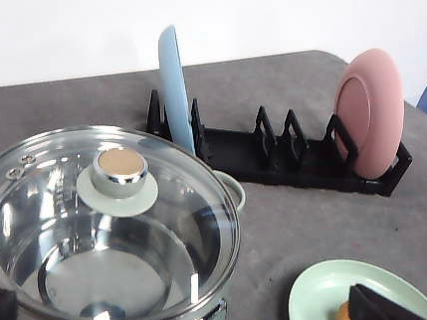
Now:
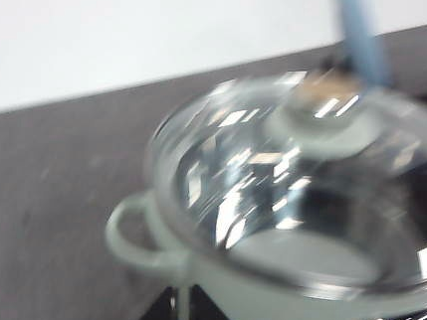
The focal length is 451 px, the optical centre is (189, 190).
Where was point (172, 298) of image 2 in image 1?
on the gripper
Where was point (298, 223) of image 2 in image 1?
[108, 246]
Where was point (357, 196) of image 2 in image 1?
[156, 228]
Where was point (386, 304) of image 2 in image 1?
out of view
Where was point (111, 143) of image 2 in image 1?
out of view
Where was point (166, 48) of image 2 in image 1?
[5, 57]
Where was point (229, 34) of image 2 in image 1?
[70, 50]
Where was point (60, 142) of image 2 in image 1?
out of view
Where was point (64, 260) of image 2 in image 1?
out of view
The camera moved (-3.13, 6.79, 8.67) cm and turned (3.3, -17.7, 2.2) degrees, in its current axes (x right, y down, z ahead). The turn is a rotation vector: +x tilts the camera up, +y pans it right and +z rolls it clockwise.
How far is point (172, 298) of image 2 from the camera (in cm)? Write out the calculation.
In image 1: it moves with the camera, so can't triangulate
Depth ≈ 12.1 cm
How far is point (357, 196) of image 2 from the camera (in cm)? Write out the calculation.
In image 1: (156, 228)
Lens distortion: small
Corrected for the turn = (156, 228) rotated by (-3.3, 17.7, -2.2) degrees = (300, 254)
Parallax in y = 254 − 196 = 58 px
Pixels from centre = 254 − 190 = 64 px
Depth = (focal length × move down − pixels from centre × move ahead) ÷ parallax = (451 × 6.79 − 64 × 8.67) ÷ 58 = (3062.29 − 554.88) ÷ 58 = 2507.41 ÷ 58 = 43.2 cm
